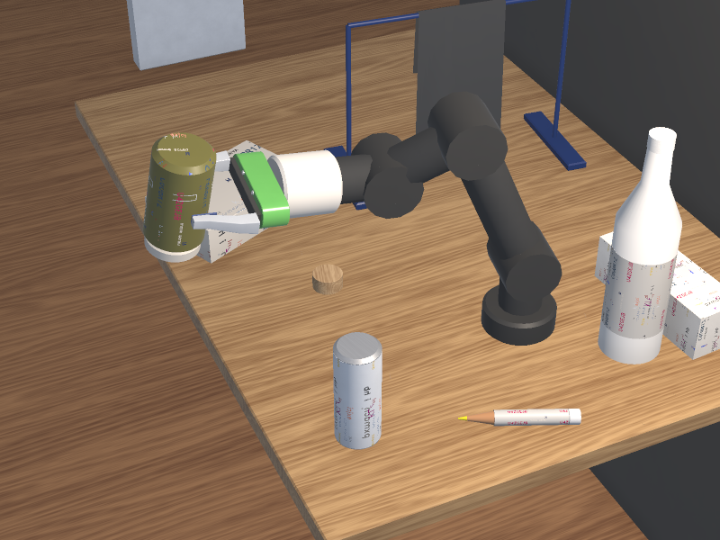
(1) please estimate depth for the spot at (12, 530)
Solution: By my estimate, the spot at (12, 530) is 2.20 meters from the camera.
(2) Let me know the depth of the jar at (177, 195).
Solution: Measured from the camera, the jar at (177, 195) is 1.36 meters away.
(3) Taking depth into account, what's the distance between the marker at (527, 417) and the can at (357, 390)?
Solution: The 3D distance between the marker at (527, 417) and the can at (357, 390) comes to 0.21 meters.
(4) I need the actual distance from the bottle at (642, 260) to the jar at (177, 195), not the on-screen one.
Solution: The actual distance between the bottle at (642, 260) and the jar at (177, 195) is close to 0.53 meters.
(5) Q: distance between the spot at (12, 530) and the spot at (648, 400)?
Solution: The spot at (12, 530) and the spot at (648, 400) are 1.19 meters apart.
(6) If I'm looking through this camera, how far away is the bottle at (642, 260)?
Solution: The depth of the bottle at (642, 260) is 1.48 meters.
